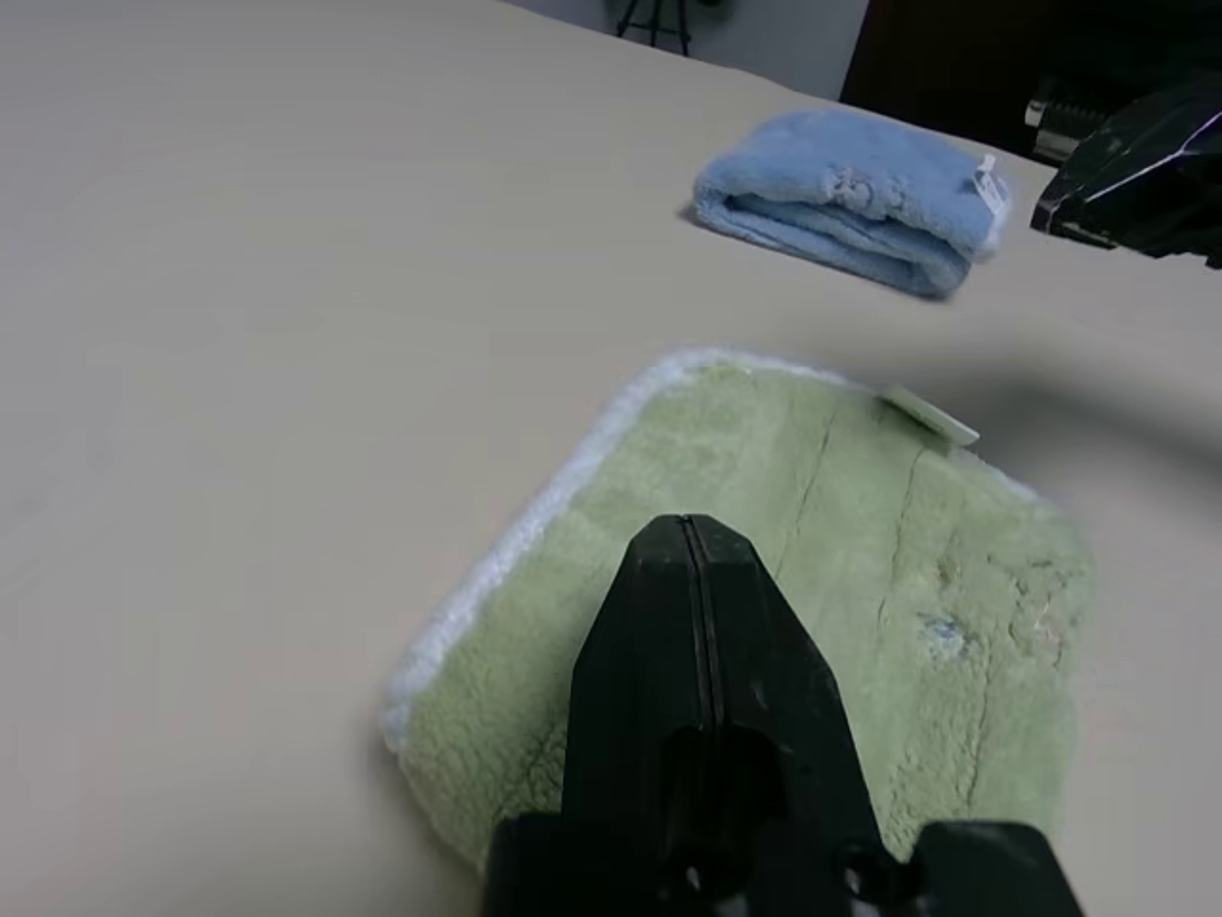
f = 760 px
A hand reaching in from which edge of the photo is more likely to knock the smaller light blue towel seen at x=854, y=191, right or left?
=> right
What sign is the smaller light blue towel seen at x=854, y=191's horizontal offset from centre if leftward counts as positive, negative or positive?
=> negative
